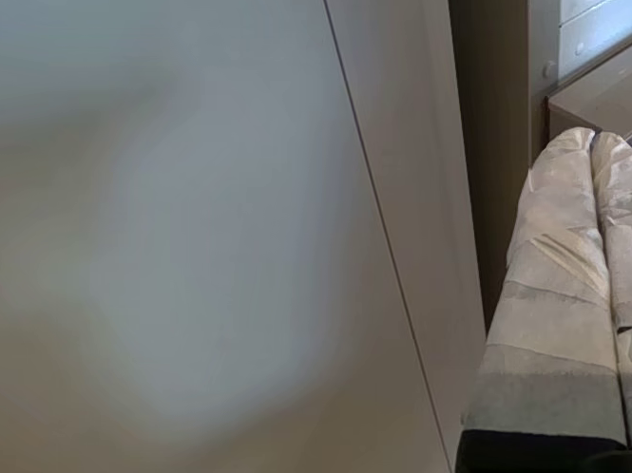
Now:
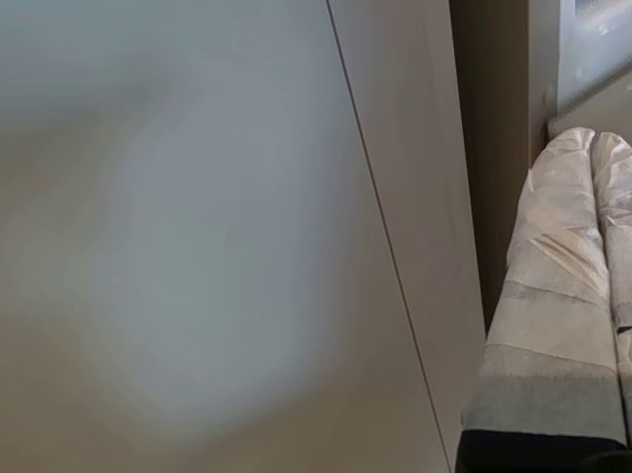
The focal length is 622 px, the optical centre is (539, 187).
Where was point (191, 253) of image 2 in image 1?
[169, 222]
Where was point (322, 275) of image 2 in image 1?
[312, 252]
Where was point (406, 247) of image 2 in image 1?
[400, 225]
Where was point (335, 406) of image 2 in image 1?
[328, 392]
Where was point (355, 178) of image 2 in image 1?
[346, 148]
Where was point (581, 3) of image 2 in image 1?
out of view
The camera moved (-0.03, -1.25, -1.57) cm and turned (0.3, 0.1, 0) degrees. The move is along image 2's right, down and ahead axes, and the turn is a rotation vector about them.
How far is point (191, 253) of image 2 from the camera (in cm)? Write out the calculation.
In image 1: (169, 222)
Lens distortion: small
Without the rotation = (169, 222) rotated by (-0.3, -0.1, 0) degrees = (167, 225)
Disparity in y = 225 - 253 = -28 px
Pixels from centre = 225 - 187 = 38 px
Depth = (focal length × move down - pixels from centre × move ahead) / disparity = (622 × (-1.25) - 38 × (-1.57)) / (-28) = (-777.5 - (-59.66)) / (-28) = -717.84 / (-28) = 25.6 cm
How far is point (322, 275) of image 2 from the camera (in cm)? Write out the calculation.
In image 1: (312, 252)
Lens distortion: small
Without the rotation = (312, 252) rotated by (-0.3, -0.1, 0) degrees = (311, 255)
Disparity in y = 255 - 275 = -20 px
Pixels from centre = 255 - 187 = 68 px
Depth = (focal length × move down - pixels from centre × move ahead) / disparity = (622 × (-1.25) - 68 × (-1.57)) / (-20) = (-777.5 - (-106.76)) / (-20) = -670.74 / (-20) = 33.5 cm
